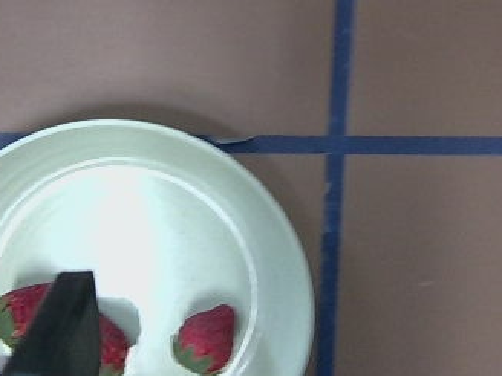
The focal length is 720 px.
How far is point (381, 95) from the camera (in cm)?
35.6
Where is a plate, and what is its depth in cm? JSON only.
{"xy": [132, 202], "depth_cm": 36.2}
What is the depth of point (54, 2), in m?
0.35
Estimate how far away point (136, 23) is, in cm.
35.2
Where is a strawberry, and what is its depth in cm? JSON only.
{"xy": [204, 340], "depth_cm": 34.5}
